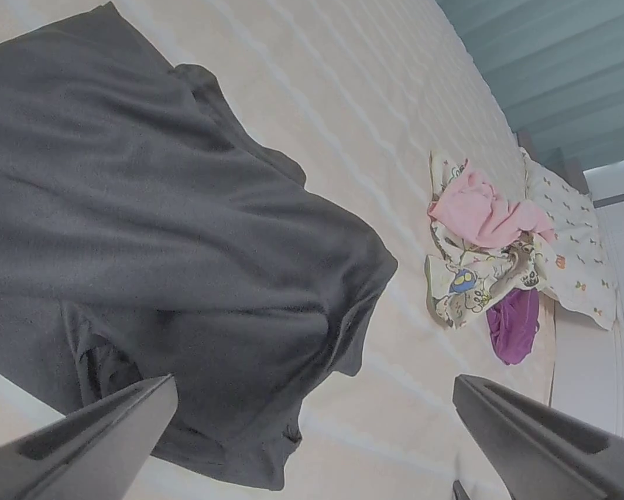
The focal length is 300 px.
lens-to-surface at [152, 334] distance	15 centimetres
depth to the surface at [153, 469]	14 centimetres
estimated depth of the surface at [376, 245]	27 centimetres
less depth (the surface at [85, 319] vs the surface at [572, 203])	the surface at [85, 319]
